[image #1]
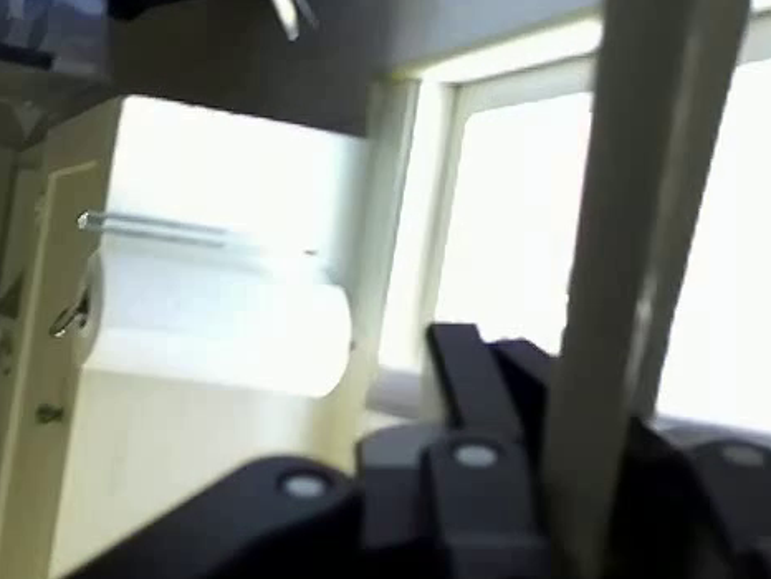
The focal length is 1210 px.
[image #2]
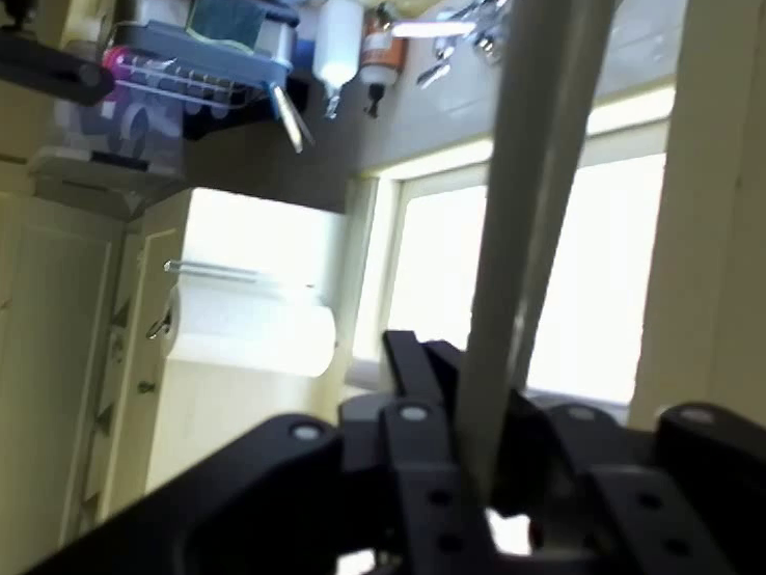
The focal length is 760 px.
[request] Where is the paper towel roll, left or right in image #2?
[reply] Left.
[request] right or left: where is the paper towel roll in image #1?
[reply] Left.
